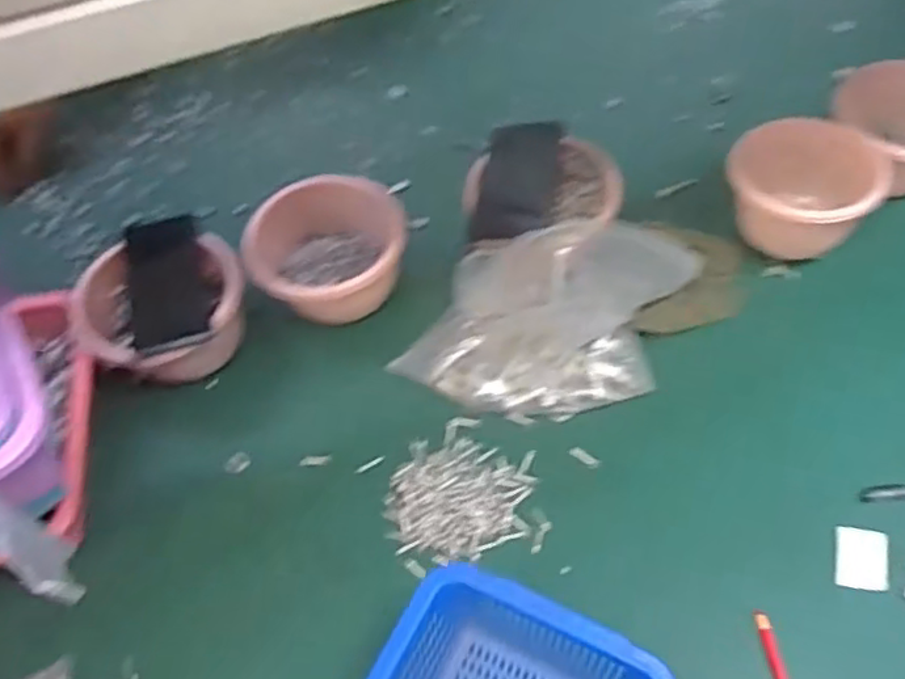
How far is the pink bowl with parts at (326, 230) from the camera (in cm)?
79.3
